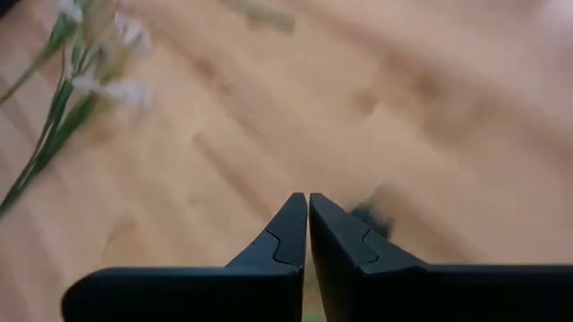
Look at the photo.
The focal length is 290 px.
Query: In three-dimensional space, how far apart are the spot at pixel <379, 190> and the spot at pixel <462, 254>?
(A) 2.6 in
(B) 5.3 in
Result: (A) 2.6 in
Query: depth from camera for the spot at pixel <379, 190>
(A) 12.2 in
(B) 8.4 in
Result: (B) 8.4 in
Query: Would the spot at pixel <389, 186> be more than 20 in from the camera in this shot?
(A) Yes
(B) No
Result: (B) No
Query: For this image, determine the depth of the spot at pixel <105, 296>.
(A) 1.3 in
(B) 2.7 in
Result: (A) 1.3 in
